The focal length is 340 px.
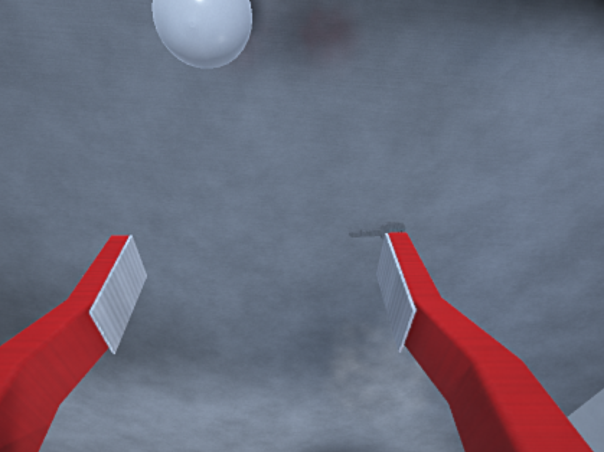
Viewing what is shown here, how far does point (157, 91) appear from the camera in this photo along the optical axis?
0.247m

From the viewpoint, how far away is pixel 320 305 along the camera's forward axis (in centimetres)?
40.9

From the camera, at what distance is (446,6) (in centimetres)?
22.0

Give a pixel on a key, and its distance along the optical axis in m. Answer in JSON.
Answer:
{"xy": [381, 231], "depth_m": 0.335}

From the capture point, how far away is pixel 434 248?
0.353m

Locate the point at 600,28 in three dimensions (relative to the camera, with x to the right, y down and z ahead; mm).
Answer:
(194, -129, 231)

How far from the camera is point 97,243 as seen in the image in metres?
0.342

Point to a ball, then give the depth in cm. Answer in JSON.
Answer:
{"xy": [202, 12], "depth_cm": 16.9}

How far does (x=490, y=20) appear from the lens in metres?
0.226

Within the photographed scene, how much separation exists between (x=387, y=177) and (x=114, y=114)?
0.228 metres

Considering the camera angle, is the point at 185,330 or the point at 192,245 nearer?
the point at 192,245

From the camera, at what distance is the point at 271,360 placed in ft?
1.583

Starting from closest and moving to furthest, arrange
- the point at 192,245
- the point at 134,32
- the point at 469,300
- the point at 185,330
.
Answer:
the point at 134,32
the point at 192,245
the point at 469,300
the point at 185,330

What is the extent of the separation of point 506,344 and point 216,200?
406mm

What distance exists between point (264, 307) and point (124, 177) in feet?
0.696

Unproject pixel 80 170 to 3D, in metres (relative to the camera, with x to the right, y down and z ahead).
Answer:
(-0.195, -0.048, 0.288)

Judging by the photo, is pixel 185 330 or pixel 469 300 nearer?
pixel 469 300

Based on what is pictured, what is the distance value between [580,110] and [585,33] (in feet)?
0.184

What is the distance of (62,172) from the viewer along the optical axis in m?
0.288
